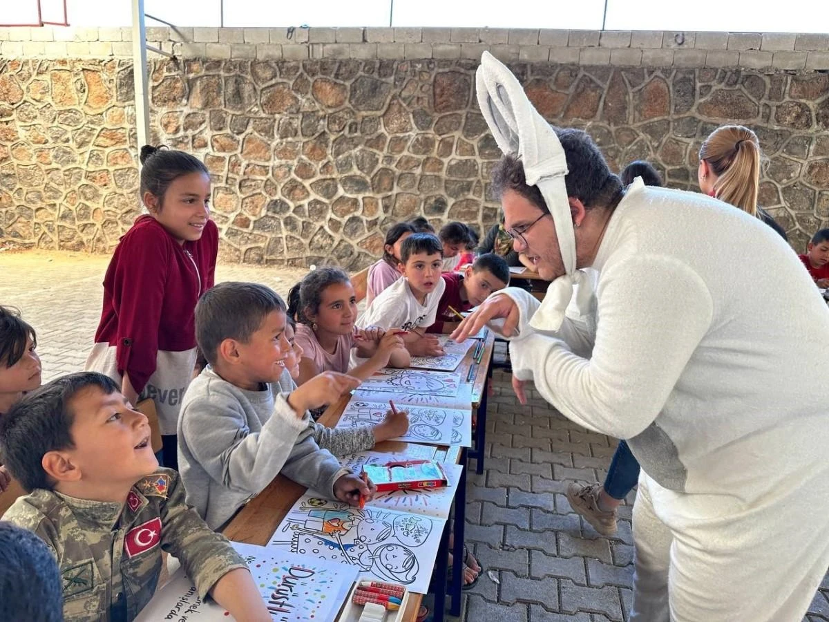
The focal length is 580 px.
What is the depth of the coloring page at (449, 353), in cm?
253.7
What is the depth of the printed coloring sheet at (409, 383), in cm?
219.9
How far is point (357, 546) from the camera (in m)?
1.183
